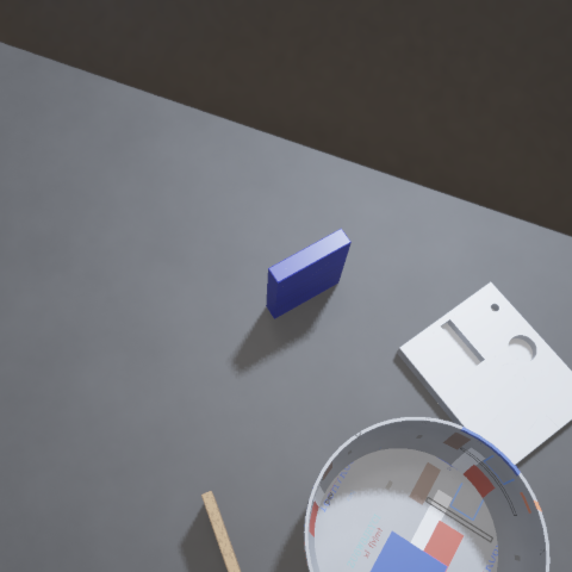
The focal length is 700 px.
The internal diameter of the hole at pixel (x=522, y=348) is 1 inch.
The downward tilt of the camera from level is 68°.
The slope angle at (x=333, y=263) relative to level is 90°.
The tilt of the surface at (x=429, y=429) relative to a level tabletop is 85°.
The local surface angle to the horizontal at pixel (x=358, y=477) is 0°.
